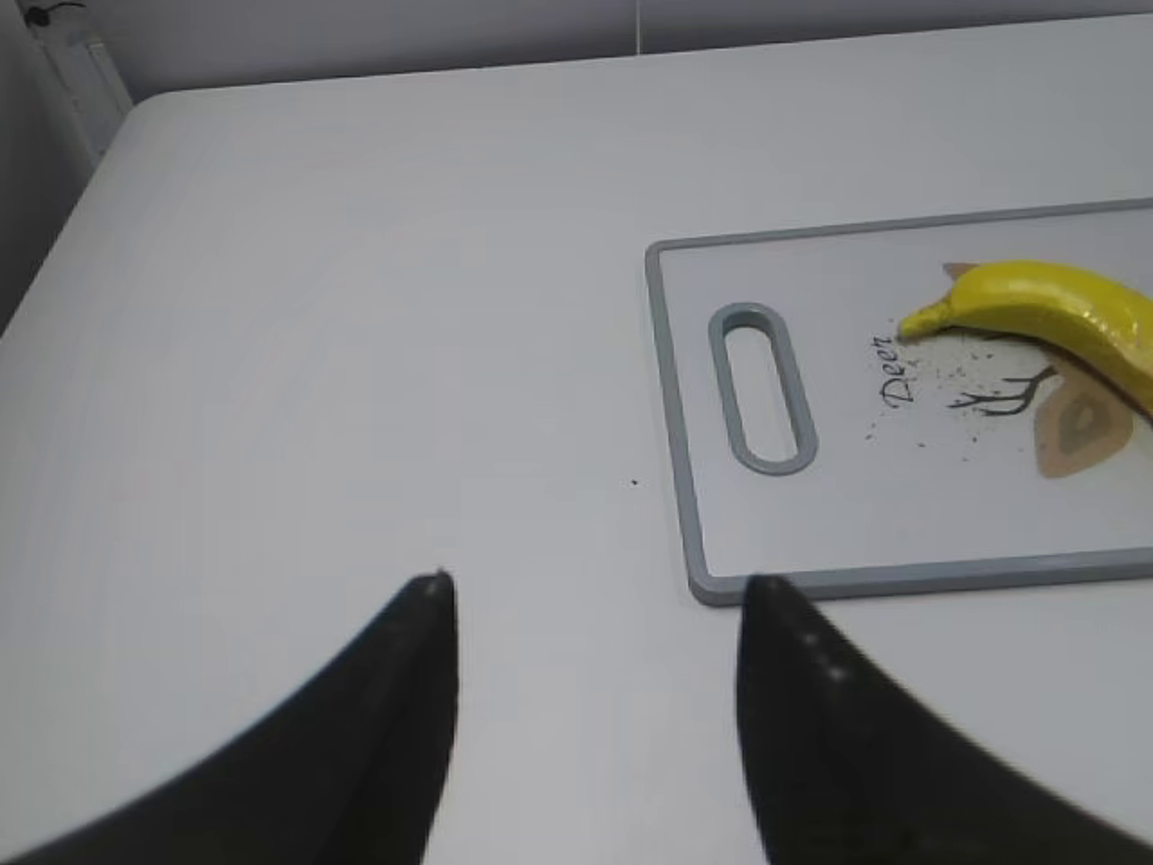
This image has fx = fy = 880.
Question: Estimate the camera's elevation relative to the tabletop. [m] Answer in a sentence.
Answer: The camera is at 0.338m.

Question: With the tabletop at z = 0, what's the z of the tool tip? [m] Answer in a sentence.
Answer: I'd estimate 0.226m.

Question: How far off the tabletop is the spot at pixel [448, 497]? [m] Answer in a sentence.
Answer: Its height is 0.000m.

